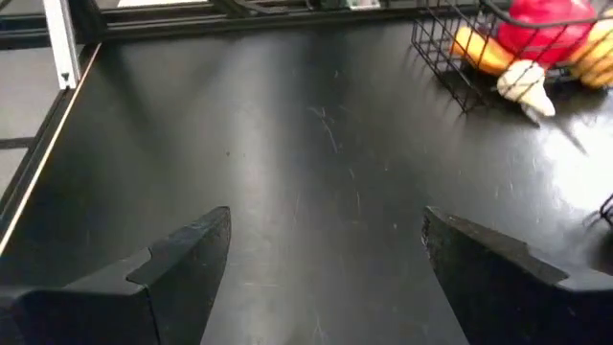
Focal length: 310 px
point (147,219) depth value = 28.9 cm
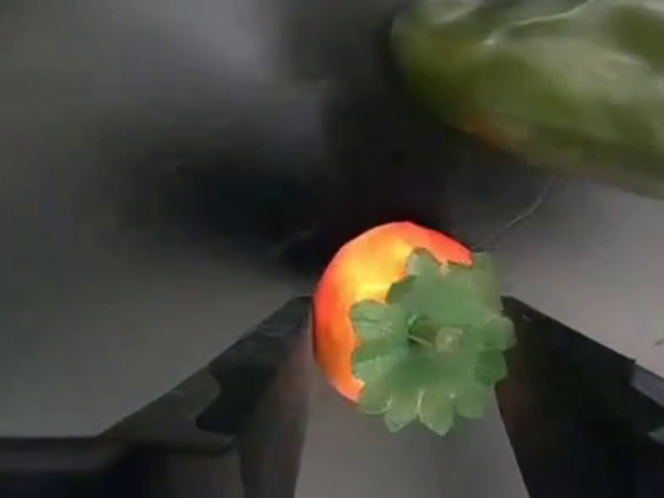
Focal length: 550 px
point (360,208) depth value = 12.6 cm
